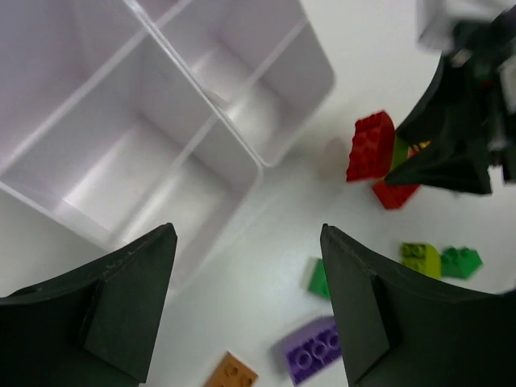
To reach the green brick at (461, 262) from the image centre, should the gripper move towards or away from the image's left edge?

Away from

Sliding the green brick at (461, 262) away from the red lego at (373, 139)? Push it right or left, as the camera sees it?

Right

